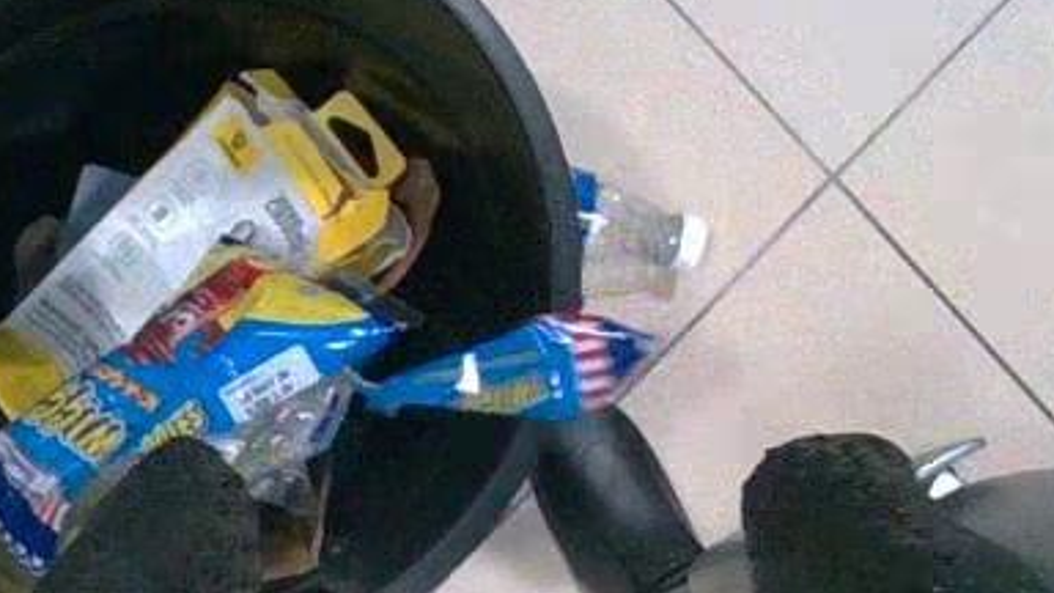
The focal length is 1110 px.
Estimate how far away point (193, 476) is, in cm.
9.4
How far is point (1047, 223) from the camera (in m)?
0.652
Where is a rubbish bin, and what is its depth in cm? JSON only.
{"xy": [42, 23], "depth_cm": 39.7}
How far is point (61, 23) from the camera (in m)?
0.403
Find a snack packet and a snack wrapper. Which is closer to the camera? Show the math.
Snack packet: pixel (262, 171), depth ≈ 43.9 cm
Snack wrapper: pixel (561, 366), depth ≈ 34.0 cm
Comparison: 34.0 < 43.9
Closer: snack wrapper
